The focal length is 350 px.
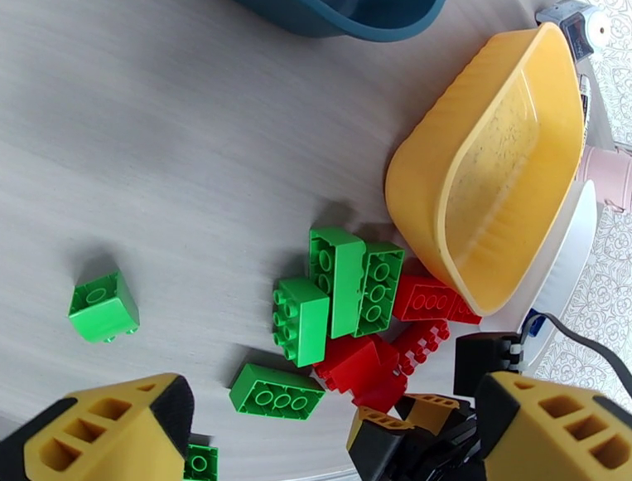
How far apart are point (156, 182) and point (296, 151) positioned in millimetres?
81

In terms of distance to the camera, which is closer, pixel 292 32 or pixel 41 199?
pixel 41 199

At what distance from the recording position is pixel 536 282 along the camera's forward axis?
1.008 ft

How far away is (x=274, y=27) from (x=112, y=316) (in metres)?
0.17

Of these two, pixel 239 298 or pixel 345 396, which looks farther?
pixel 345 396

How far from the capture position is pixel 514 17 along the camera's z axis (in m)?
0.26

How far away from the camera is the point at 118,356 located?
178 mm

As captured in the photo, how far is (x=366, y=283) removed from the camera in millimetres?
233

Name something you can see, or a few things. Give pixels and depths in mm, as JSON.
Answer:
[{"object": "yellow container", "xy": [487, 181], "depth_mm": 295}]

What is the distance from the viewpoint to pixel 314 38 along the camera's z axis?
6.78 inches

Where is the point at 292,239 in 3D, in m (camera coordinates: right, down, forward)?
(-0.014, -0.001, 0.215)

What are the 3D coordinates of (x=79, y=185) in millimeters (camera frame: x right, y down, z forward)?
(-118, -27, 141)

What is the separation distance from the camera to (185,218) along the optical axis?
17.7cm

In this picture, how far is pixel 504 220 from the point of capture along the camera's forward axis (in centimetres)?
30.7

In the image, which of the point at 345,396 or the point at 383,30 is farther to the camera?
the point at 345,396

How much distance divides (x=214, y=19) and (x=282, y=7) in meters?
0.04

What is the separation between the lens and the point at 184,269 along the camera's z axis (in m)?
0.18
